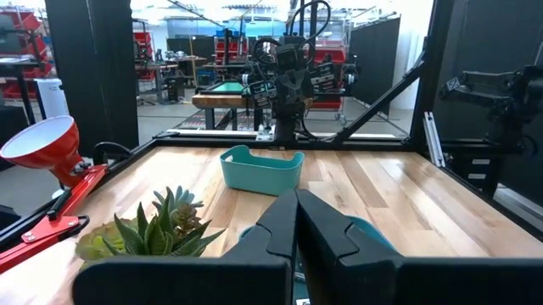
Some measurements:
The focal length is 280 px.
Which is nearer in depth, pixel <135, 209> or pixel <90, 42>?
=> Pixel <135, 209>
From this vantage point, how far off is pixel <495, 130>? No need to be exact.
=> Around 75 cm
What's the range from the camera to pixel <58, 105>? No need to be exact.
=> Around 198 cm
How far from the camera would you say pixel <355, 36> is? No need to be exact.
=> Around 533 cm
